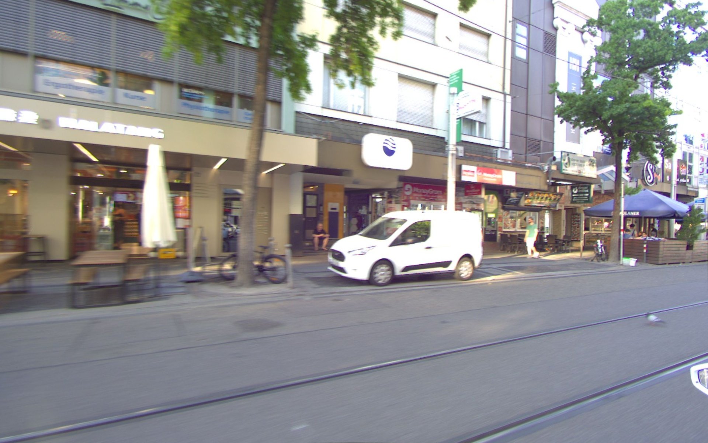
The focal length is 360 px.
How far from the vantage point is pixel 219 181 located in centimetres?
1200

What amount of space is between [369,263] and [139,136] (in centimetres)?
619

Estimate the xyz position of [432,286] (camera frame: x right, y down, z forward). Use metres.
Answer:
(1.81, 1.43, 8.69)

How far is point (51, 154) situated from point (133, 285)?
536cm

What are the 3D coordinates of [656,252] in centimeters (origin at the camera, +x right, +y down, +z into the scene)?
(1297, 117, 1568)

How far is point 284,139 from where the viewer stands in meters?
10.3

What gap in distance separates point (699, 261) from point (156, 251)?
21.9 m

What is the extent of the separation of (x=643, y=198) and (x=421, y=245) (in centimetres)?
1527

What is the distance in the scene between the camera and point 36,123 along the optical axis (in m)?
7.71

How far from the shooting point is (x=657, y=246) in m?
15.7

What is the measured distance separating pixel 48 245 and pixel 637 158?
26.8m

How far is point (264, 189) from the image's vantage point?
1271 centimetres

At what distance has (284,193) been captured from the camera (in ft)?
42.1

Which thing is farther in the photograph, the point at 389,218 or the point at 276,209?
the point at 276,209

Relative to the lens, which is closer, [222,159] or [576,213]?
[222,159]

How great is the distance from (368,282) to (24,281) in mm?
7258

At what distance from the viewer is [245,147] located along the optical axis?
976 cm

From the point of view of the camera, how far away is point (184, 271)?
8.44 m

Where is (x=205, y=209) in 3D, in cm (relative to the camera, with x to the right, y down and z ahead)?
(-484, -44, 1165)

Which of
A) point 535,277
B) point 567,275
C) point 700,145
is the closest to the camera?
point 535,277

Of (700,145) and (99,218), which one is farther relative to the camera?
(700,145)

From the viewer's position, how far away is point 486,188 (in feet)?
59.1

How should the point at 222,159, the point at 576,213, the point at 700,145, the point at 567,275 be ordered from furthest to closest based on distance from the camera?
the point at 700,145 > the point at 576,213 > the point at 222,159 > the point at 567,275
